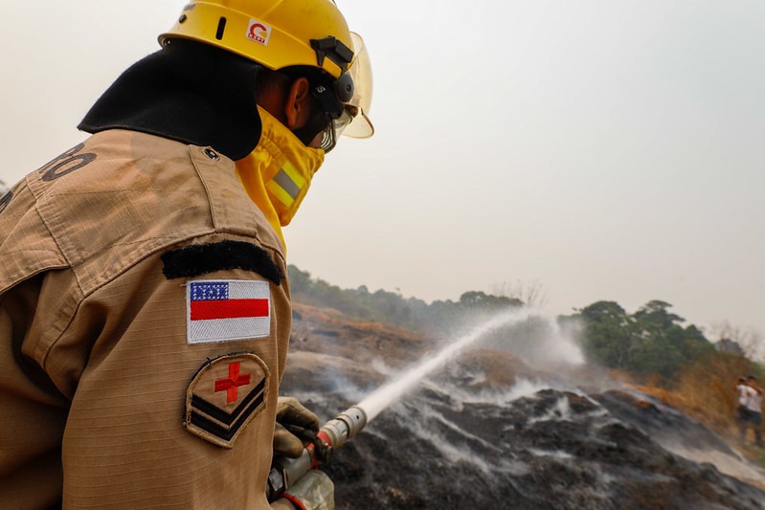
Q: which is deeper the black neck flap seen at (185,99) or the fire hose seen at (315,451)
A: The fire hose, I'd say.
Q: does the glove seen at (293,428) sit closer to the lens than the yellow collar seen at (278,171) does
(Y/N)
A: N.
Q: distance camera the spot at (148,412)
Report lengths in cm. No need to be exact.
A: Approximately 40 cm.
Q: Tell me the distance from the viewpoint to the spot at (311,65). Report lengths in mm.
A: Somewhere near 751 mm.
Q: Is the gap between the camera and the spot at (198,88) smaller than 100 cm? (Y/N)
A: Y.
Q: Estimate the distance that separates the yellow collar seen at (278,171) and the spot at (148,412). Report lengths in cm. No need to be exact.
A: Roughly 38 cm in a straight line.
